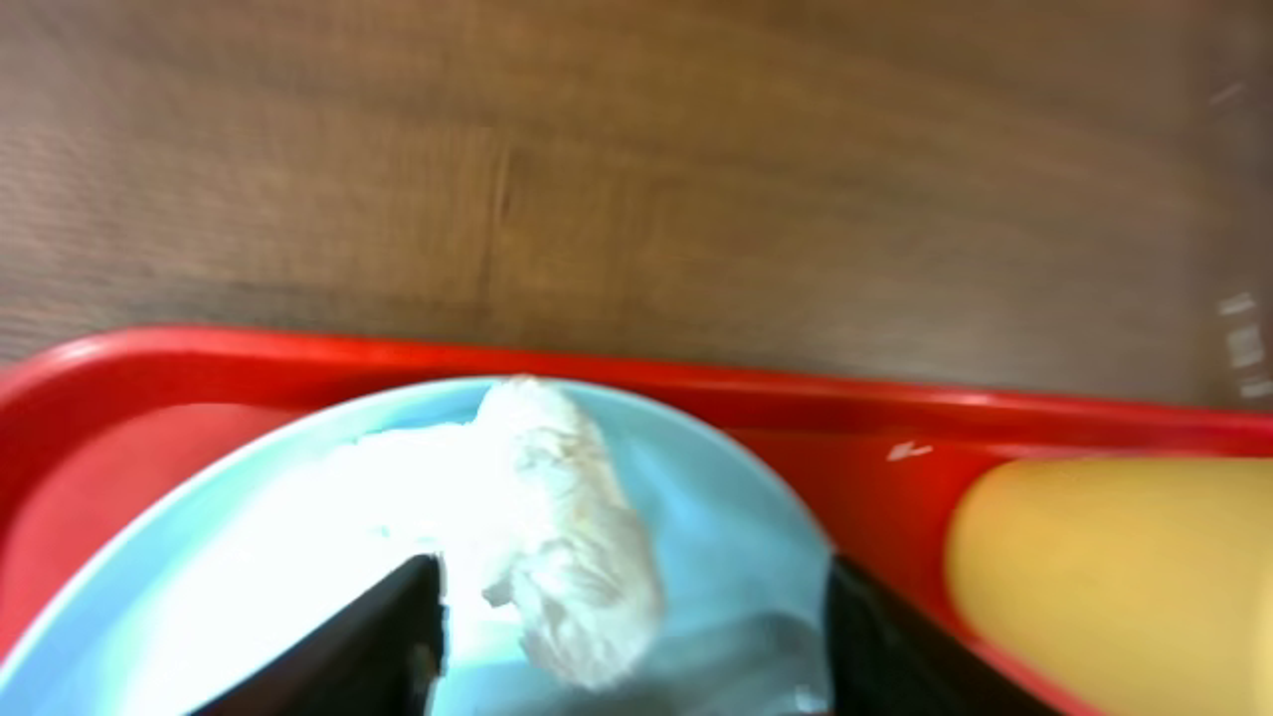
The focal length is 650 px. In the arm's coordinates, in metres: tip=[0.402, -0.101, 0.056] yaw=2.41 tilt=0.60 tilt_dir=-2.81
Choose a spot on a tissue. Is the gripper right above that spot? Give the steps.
Tissue: pixel (569, 522)
Spot straight below the gripper: (622, 581)
Error right in the image ≈ -0.007 m
Error up in the image ≈ 0.009 m
Image right, in the arm's axes = (cos(yaw), sin(yaw)) = (cos(2.41), sin(2.41)) = (-0.744, 0.668)
Image up, in the arm's axes = (-sin(yaw), cos(yaw)) = (-0.668, -0.744)
Move = error right × image right + error up × image up = -0.007 × (-0.744, 0.668) + 0.009 × (-0.668, -0.744) = (-0.001, -0.011) m
Goal = tip + move = (0.402, -0.101) + (-0.001, -0.011) = (0.401, -0.112) m
Length of the move = √((-0.001)² + (-0.011)²) = 0.011 m
Lined up (within 0.02 m)? 0.011 < 0.02, so yes
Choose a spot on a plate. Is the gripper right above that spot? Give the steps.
Plate: pixel (740, 541)
Spot straight below the gripper: (622, 581)
Error right in the image ≈ 0.042 m
Error up in the image ≈ -0.004 m
Image right, in the arm's axes = (cos(yaw), sin(yaw)) = (cos(2.41), sin(2.41)) = (-0.744, 0.668)
Image up, in the arm's axes = (-sin(yaw), cos(yaw)) = (-0.668, -0.744)
Move = error right × image right + error up × image up = 0.042 × (-0.744, 0.668) + (-0.004) × (-0.668, -0.744) = (-0.029, 0.031) m
Goal = tip + move = (0.402, -0.101) + (-0.029, 0.031) = (0.373, -0.070) m
Length of the move = √((-0.029)² + 0.031²) = 0.042 m
Lined up (within 0.02 m)? 0.042 ≥ 0.02, so no
